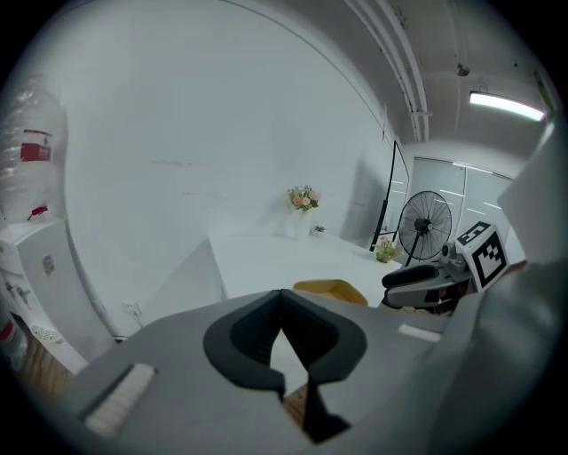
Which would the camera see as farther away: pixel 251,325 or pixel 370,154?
Pixel 370,154.
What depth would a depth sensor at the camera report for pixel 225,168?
About 53.1 cm.
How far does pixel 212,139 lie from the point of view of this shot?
About 46.3 cm.
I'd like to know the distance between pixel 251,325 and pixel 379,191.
About 214.2 cm.
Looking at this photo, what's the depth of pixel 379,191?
About 160.7 cm.
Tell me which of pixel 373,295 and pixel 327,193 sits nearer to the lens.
Pixel 373,295.
